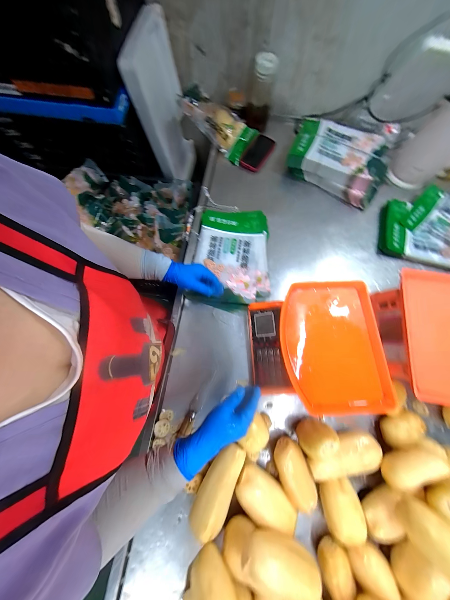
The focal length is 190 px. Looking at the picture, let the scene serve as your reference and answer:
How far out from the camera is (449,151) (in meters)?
0.622

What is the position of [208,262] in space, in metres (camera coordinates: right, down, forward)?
(-0.052, -0.116, 0.591)

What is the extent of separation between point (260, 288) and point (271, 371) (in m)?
0.234

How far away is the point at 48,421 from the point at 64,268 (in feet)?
0.461

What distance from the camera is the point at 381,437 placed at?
0.475 m

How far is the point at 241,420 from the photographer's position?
1.160 ft

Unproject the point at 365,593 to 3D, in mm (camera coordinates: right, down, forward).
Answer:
(271, 564, 366)

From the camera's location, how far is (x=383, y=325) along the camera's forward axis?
519 mm

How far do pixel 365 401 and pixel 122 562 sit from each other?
0.617 meters

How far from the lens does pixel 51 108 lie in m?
0.554

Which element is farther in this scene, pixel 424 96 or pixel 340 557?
pixel 424 96

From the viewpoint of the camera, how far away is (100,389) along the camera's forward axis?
0.193 metres

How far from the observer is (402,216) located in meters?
0.642

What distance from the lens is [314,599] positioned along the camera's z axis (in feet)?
1.005

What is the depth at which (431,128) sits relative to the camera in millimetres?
599

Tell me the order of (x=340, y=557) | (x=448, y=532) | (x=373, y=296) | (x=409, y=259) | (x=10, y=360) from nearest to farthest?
(x=10, y=360)
(x=448, y=532)
(x=340, y=557)
(x=373, y=296)
(x=409, y=259)

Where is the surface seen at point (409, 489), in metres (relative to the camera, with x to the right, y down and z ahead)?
(0.377, 0.386, 0.388)

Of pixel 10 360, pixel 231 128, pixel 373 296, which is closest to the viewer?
pixel 10 360

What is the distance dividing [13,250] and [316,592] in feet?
2.072

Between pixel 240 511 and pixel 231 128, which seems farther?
pixel 231 128

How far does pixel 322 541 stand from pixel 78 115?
4.114 ft

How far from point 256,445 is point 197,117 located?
39.81 inches

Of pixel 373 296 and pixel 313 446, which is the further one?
pixel 373 296
